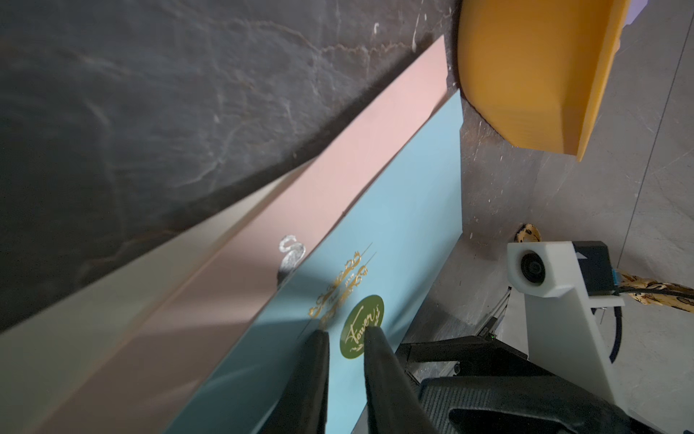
**How much reach is still needed along the approach axis to get level with the light blue envelope near <384, 252>?**
about 3.3 centimetres

**How distant is the pink envelope near <136, 394> from the gripper fingertips?**
about 6.4 centimetres

**If the gripper were to line up with the light blue envelope near <384, 252>, would it shift left or right?**
right

**Given the wrist camera frame, should the end effector be moved up or down to point directly at the light blue envelope near <384, 252>?**
up

